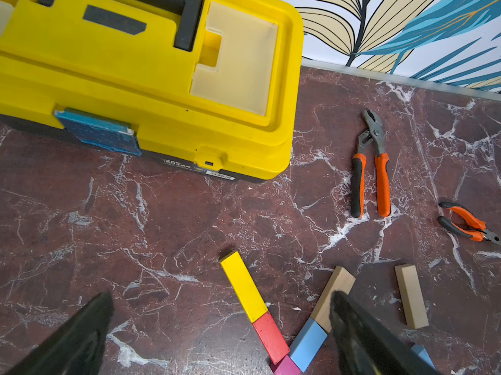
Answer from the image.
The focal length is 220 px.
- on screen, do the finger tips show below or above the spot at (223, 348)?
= above
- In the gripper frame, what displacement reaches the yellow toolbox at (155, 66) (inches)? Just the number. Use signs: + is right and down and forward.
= [-2.1, -3.1, 5.6]
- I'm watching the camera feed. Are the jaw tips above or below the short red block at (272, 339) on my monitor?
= above
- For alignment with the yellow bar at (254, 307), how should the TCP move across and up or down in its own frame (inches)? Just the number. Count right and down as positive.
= [2.0, 8.5]
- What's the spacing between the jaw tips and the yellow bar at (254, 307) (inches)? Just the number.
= 10.4
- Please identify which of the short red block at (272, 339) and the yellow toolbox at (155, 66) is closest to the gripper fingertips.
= yellow toolbox
